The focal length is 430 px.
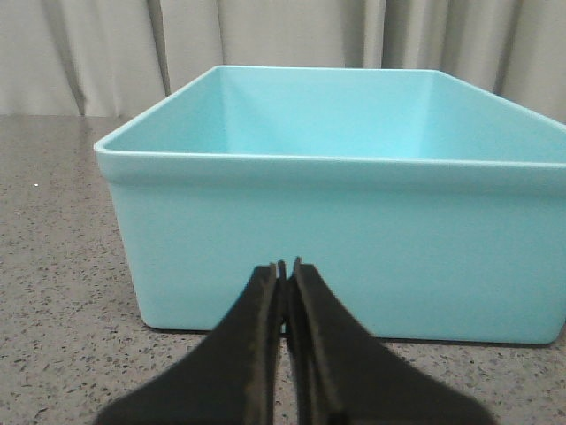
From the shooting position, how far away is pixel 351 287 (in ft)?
0.692

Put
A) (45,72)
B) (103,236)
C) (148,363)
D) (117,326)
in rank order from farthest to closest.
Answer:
(45,72)
(103,236)
(117,326)
(148,363)

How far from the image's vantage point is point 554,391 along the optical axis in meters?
0.198

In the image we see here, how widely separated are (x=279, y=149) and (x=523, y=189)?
33.3cm

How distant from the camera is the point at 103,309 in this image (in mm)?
248

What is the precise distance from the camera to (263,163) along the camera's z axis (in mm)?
182

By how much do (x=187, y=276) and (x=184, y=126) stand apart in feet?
0.477

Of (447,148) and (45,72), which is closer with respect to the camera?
(447,148)

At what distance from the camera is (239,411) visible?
5.5 centimetres

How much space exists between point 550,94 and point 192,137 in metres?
0.584

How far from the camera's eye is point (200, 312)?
222mm

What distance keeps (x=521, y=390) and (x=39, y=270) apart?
0.283 metres

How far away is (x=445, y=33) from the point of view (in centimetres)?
66.1

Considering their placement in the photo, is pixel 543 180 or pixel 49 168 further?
pixel 49 168

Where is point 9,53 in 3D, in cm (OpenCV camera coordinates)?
(-40.2, -20.4, 64.0)

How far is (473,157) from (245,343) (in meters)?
0.315

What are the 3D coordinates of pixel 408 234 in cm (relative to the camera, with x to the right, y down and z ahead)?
(5.6, 1.9, 19.6)

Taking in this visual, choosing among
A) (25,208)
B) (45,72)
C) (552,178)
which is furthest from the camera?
(45,72)

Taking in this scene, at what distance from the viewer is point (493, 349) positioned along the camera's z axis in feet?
0.730

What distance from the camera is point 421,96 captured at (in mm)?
463

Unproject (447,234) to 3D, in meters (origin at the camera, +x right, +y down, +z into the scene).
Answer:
(0.073, 0.018, 0.195)

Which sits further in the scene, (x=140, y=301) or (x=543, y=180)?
(x=140, y=301)

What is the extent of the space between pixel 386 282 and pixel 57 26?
2.101ft
